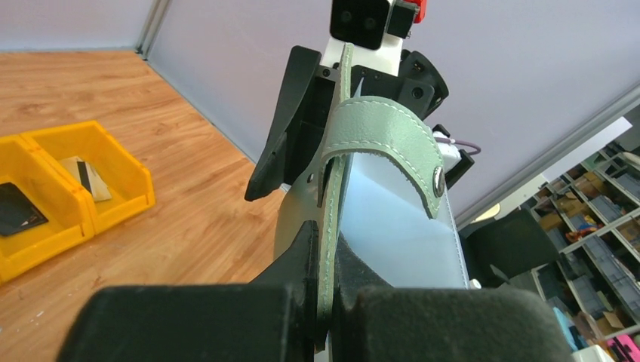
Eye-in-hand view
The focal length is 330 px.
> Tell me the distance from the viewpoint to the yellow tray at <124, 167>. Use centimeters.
58.2
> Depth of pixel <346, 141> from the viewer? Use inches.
3.5
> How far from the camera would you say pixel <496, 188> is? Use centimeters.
82.5
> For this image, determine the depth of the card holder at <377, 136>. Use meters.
0.090
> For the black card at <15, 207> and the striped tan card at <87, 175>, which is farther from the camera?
striped tan card
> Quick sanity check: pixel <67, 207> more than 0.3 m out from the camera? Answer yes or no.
Yes.
